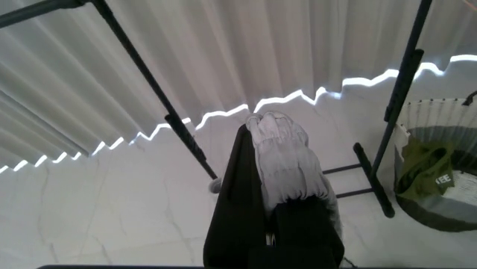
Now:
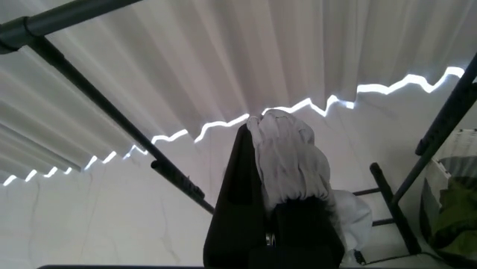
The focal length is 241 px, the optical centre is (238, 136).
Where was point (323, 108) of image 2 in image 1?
[313, 98]
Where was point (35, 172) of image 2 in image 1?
[45, 157]
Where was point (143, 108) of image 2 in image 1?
[151, 95]
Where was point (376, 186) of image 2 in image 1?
[358, 162]
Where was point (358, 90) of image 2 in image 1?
[344, 83]
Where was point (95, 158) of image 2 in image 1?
[102, 143]
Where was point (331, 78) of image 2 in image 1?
[319, 71]
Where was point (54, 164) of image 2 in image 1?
[64, 149]
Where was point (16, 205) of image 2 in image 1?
[26, 187]
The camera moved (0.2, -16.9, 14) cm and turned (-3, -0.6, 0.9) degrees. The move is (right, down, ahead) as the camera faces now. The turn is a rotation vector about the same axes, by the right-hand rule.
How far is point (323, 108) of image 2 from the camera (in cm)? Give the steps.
Match in image 1: (313, 98)
Lens distortion: small
Corrected for the turn = (313, 98) rotated by (3, 0.6, -0.9) degrees = (316, 84)
Parallax in y = 84 - 108 = -24 px
Pixels from centre = 84 - 136 = -52 px
Depth = (focal length · move down - pixels from centre · move ahead) / parallax = (241 · (-16.9) - (-52) · 14) / (-24) = (-4072.9 - (-728)) / (-24) = -3344.9 / (-24) = 139.4 cm
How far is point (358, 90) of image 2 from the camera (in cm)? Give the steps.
Match in image 1: (344, 83)
Lens distortion: small
Corrected for the turn = (344, 83) rotated by (3, 0.6, -0.9) degrees = (347, 68)
Parallax in y = 68 - 90 = -22 px
Pixels from centre = 68 - 136 = -68 px
Depth = (focal length · move down - pixels from centre · move ahead) / parallax = (241 · (-16.9) - (-68) · 14) / (-22) = (-4072.9 - (-952)) / (-22) = -3120.9 / (-22) = 141.9 cm
